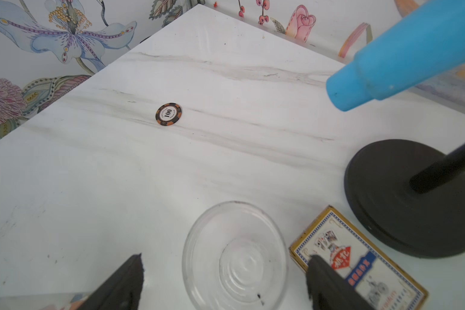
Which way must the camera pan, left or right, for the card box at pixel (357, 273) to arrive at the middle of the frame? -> right
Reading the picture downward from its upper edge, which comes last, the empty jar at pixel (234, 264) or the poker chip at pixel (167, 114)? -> the empty jar
